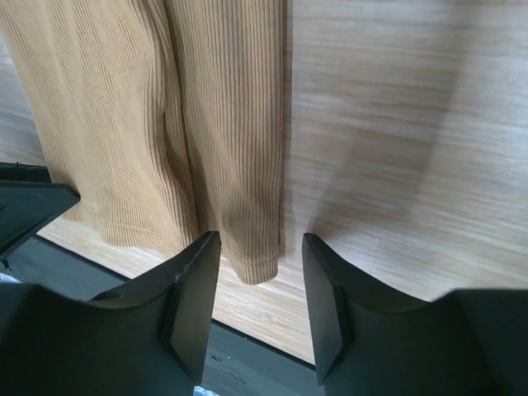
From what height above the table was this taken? about 11.3 centimeters
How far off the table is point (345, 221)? about 0.0 centimeters
